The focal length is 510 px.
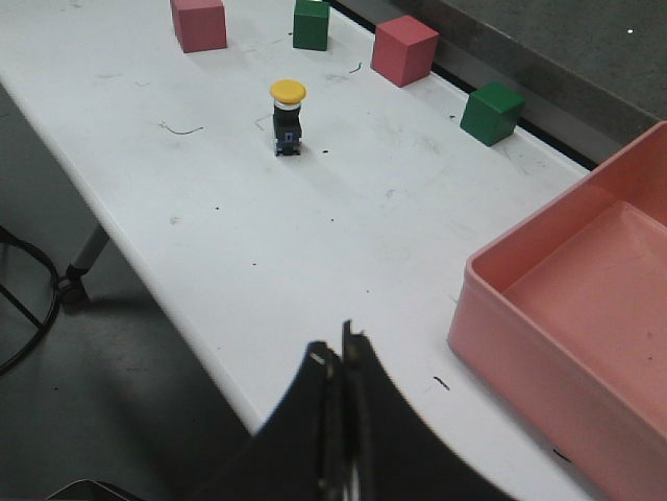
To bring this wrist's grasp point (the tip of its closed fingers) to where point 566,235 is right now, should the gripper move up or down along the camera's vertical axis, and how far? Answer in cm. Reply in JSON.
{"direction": "up", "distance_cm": 3.5}

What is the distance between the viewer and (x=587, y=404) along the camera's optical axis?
0.33 meters

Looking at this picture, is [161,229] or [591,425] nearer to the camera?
[591,425]

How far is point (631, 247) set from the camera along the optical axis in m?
0.53

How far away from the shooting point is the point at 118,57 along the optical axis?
2.232ft

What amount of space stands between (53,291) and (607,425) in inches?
49.77

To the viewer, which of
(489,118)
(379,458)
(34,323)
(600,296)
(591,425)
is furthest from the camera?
(34,323)

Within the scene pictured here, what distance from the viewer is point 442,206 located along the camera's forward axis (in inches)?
21.82

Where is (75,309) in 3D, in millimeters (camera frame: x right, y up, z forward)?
(-629, -175, 1276)

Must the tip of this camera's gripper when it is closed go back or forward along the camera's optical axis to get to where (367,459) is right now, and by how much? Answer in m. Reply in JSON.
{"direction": "back", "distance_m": 0.047}

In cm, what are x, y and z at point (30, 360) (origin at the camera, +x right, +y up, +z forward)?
(-68.6, -27.9, 118.5)

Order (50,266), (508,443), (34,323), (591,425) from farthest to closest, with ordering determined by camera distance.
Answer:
(50,266)
(34,323)
(508,443)
(591,425)

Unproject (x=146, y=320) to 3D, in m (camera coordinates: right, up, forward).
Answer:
(-0.453, -0.203, 1.270)

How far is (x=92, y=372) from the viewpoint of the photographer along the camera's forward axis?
1.18 metres

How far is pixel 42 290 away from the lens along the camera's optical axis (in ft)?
4.29

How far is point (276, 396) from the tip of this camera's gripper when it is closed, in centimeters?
30.1

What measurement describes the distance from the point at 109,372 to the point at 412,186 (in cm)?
92.4

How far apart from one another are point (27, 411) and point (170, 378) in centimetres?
29.6

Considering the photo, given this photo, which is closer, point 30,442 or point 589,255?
point 589,255

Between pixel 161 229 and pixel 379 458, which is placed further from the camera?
pixel 161 229

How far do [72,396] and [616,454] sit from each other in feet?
3.67

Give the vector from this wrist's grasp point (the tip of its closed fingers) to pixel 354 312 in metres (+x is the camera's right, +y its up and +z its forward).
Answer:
(0.019, -0.034, 0.340)

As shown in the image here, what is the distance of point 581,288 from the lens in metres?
0.49

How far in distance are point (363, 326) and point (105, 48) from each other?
525mm

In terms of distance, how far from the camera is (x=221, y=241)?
0.49 m

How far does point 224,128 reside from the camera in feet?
1.98

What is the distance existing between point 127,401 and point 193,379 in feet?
0.47
